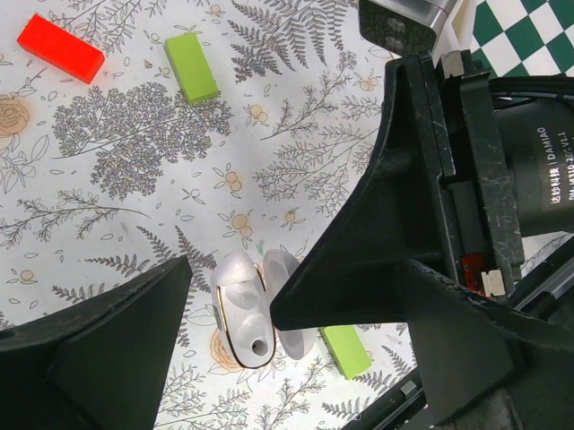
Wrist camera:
Q1. how far behind the charging case at (241, 310), depth-wise, is the red block at (60, 47)?
A1. 102 millimetres.

Q2. If I'm looking through this camera, how far away is point (282, 314)?
A2. 169 millimetres.

Q3. Give an estimate of the distance between the charging case at (241, 310) and the green block at (191, 66).
A3. 209 millimetres.

